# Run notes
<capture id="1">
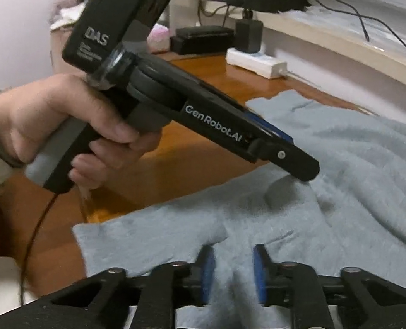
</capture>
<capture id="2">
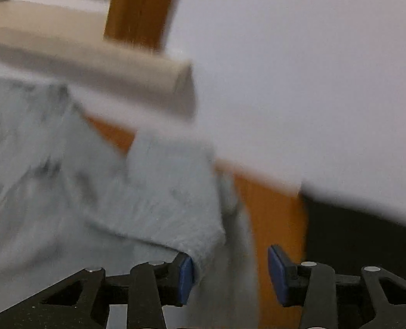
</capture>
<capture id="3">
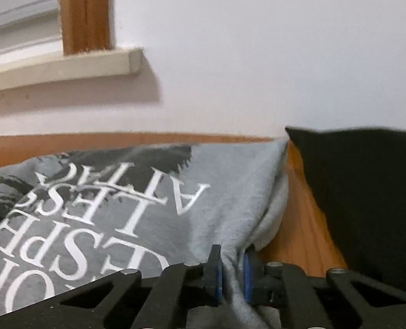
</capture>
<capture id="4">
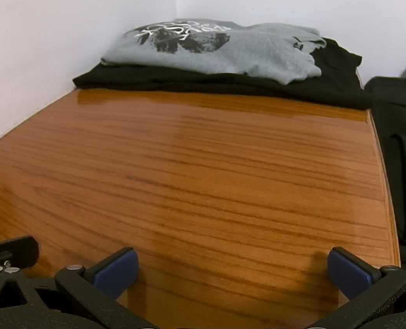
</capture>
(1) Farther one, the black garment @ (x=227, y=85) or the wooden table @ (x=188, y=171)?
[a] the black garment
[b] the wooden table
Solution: a
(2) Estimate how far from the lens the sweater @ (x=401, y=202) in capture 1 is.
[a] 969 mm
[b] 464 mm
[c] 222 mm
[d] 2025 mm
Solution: c
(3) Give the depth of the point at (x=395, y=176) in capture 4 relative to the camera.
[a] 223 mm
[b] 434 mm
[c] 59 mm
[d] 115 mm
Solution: b
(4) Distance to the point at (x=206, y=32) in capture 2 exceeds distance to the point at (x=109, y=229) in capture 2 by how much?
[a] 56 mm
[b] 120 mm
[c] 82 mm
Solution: a
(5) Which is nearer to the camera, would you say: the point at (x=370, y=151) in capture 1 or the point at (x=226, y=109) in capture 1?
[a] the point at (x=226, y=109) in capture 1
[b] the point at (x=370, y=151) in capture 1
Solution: a
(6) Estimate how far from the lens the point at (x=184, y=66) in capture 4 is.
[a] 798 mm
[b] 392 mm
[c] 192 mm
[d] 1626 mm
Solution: b
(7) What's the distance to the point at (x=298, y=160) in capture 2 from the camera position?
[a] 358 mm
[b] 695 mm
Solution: a
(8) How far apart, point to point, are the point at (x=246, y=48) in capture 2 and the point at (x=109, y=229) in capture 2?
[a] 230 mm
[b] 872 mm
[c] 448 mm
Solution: a
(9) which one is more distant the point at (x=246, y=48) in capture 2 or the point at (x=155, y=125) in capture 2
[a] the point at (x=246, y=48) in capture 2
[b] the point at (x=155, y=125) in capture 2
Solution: b
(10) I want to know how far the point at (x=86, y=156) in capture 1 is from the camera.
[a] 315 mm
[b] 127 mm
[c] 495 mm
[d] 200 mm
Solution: d
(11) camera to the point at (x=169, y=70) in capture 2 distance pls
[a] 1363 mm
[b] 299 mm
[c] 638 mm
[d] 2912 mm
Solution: b
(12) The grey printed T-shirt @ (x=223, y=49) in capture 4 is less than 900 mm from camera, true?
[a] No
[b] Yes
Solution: b
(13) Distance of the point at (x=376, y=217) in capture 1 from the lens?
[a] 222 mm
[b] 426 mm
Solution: a
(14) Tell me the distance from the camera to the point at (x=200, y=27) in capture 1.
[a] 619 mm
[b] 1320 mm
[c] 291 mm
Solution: a
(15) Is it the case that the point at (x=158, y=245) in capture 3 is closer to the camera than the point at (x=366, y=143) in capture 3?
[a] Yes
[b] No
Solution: a
